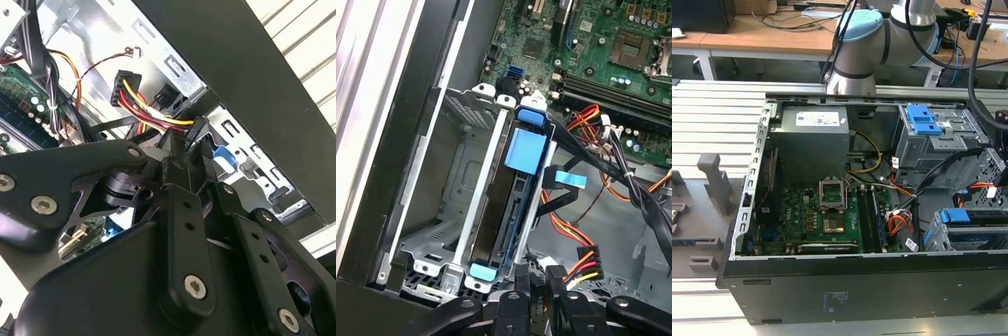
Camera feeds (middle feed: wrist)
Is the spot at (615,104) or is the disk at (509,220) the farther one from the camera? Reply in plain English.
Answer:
Depth comparison of the spot at (615,104) and the disk at (509,220): the farther is the spot at (615,104).
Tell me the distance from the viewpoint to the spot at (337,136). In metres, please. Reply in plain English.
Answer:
Relative to the camera, the spot at (337,136) sits at a depth of 0.36 m.
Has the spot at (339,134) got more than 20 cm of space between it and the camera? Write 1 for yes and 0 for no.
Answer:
1
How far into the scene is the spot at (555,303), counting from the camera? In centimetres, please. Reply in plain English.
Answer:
The spot at (555,303) has a depth from the camera of 12 cm.
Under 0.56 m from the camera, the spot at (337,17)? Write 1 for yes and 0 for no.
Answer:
1
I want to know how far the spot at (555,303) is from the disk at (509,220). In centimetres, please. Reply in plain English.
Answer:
The estimated distance from the disk at (509,220) to the spot at (555,303) is 7 cm.
